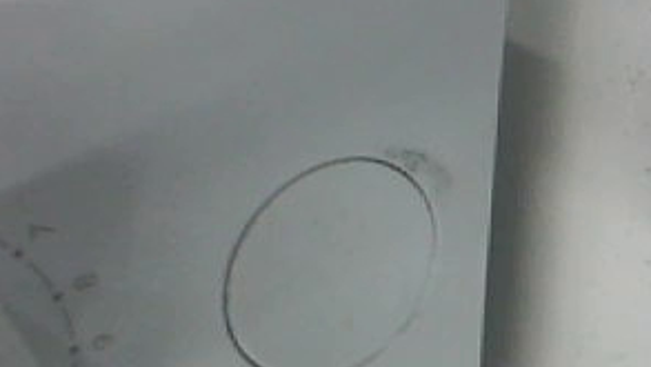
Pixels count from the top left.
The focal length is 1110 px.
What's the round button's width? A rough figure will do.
~3cm.
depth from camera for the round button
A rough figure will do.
~15cm.
